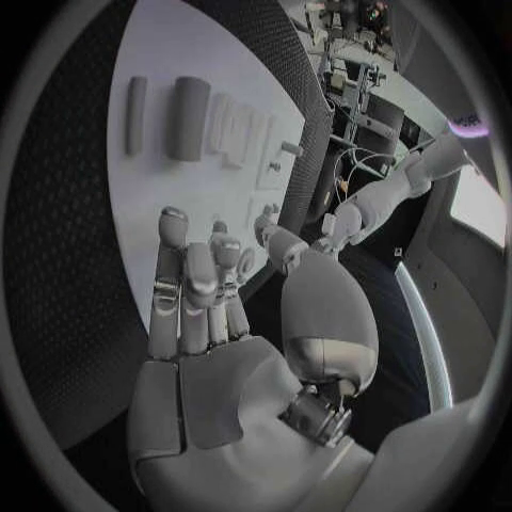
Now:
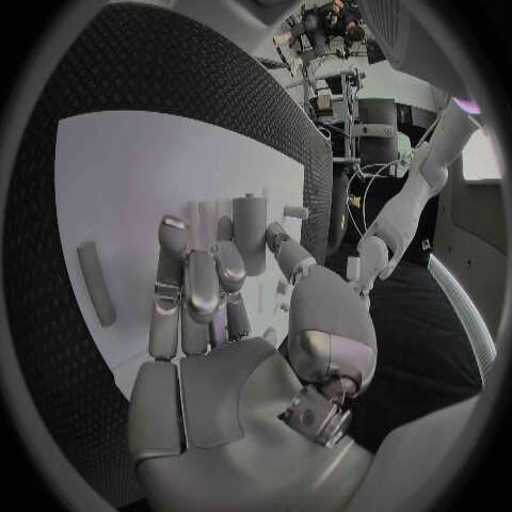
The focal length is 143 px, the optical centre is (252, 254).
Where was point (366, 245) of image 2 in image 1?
[342, 209]
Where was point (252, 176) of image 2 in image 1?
[263, 101]
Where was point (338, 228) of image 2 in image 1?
[321, 203]
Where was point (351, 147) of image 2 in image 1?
[351, 132]
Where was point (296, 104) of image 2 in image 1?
[311, 65]
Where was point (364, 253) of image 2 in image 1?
[340, 214]
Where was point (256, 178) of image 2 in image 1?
[266, 105]
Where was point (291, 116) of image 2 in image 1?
[304, 73]
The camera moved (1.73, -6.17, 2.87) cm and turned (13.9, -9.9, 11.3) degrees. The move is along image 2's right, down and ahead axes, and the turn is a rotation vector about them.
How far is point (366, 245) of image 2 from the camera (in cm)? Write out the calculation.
Same point in image 1: (342, 209)
Lens distortion: too large to triangulate
Depth by eye: about 29.2 cm
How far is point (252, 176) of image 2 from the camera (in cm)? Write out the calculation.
Same point in image 1: (263, 101)
Lens distortion: too large to triangulate
Depth by eye: about 18.3 cm
